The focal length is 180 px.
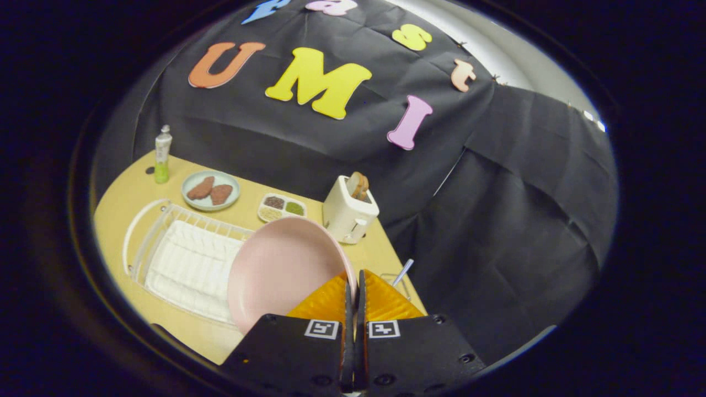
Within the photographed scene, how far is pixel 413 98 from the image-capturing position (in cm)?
64.9

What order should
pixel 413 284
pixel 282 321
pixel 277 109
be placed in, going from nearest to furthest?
pixel 282 321 → pixel 277 109 → pixel 413 284

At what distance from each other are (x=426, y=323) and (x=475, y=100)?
1209 millimetres

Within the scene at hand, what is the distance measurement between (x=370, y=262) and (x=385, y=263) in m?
0.068

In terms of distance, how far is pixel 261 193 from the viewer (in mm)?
595

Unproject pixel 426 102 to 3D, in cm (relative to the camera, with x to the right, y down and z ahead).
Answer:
(32.7, -55.6, 67.2)

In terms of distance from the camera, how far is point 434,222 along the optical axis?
36.59 inches

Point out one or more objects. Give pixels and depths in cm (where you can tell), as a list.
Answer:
- wooden table (121, 198)
- spoon handle (404, 271): 39.3 cm
- green-bottomed tube (162, 154)
- white toaster (348, 212): 52.0 cm
- white wire dish rack (165, 242)
- small divided dish (282, 208): 56.4 cm

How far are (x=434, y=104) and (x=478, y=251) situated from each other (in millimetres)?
837

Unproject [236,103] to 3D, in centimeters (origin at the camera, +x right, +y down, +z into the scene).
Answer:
(-46.6, -43.9, 44.9)

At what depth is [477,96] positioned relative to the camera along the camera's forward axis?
68.0 cm

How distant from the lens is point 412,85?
61.0cm

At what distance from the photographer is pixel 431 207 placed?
98.1 cm

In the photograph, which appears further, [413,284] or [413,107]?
[413,284]

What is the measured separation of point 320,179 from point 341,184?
0.236 metres

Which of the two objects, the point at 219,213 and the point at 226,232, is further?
the point at 219,213

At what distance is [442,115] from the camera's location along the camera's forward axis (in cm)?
73.0

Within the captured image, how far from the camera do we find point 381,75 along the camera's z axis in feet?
1.821
